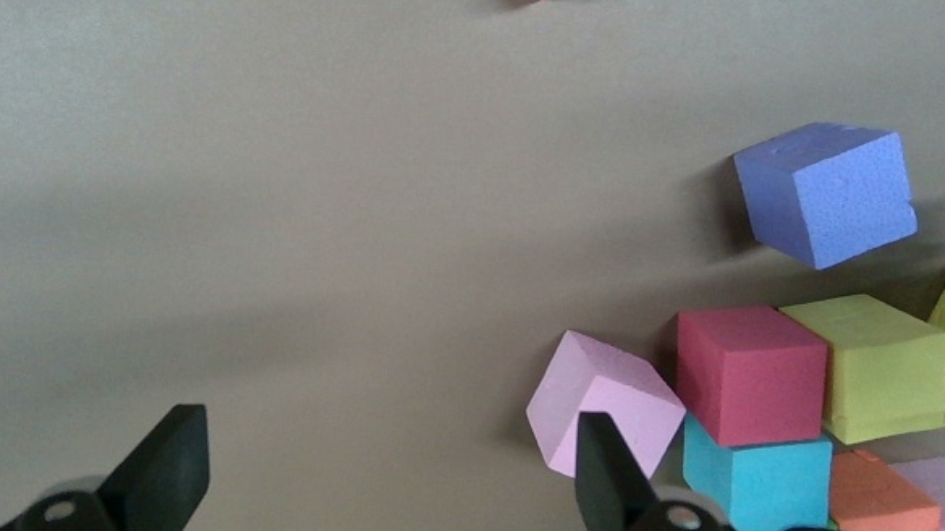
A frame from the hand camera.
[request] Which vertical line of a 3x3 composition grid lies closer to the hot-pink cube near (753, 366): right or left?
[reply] Right
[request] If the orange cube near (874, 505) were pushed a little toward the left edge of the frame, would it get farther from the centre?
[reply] No
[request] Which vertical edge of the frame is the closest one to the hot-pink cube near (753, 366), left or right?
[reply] Right
